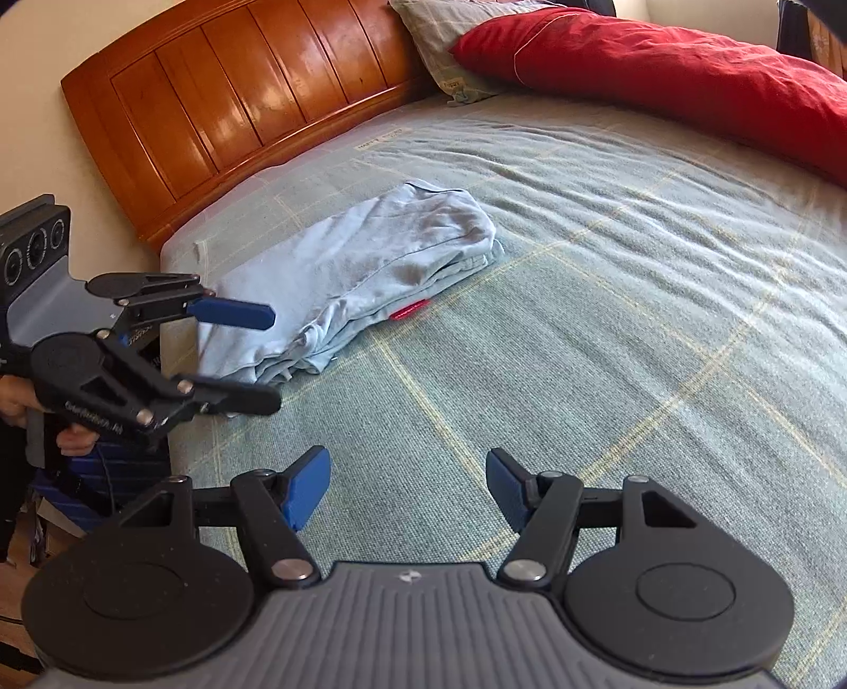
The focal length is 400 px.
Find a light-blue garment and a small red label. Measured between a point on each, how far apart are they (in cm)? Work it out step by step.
Light-blue garment: at (336, 278), depth ≈ 32.8 cm
Small red label: at (410, 309), depth ≈ 28.7 cm
Difference in the image plane ≈ 7.1 cm
Depth difference = 32.8 - 28.7 = 4.1 cm
Distance = sqrt(difference in the image plane^2 + depth difference^2) = sqrt(7.1^2 + 4.1^2) = 8.2 cm
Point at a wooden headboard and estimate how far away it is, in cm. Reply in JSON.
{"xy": [216, 91], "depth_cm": 69.1}
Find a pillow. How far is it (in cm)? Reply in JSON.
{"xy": [436, 25], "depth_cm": 75.0}
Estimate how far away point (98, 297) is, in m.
0.188
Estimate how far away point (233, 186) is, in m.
0.834
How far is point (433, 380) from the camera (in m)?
0.244
